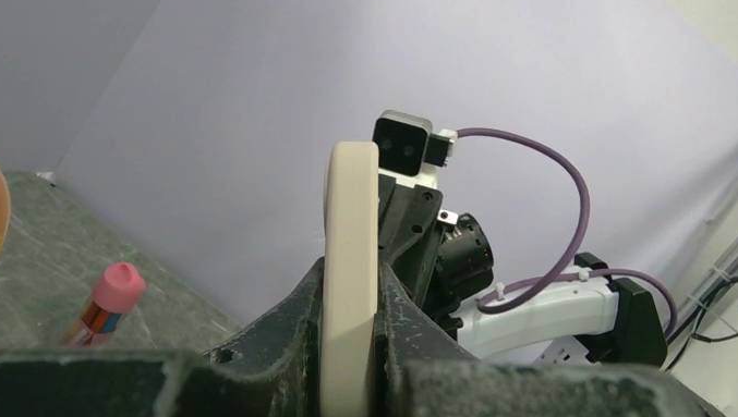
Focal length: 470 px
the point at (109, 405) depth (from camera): 33mm
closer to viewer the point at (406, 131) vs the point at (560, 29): The point at (406, 131)
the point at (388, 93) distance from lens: 789mm
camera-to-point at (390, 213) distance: 323mm
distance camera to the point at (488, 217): 805mm
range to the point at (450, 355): 77mm
